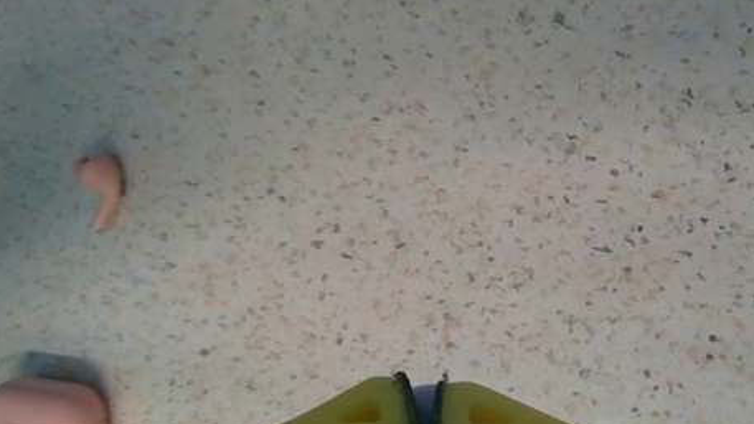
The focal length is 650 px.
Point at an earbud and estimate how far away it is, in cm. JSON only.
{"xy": [98, 174], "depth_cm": 25.5}
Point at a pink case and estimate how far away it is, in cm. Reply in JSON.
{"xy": [47, 421], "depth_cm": 26.3}
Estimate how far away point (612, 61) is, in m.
0.18
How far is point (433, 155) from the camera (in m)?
0.21
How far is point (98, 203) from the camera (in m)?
0.26
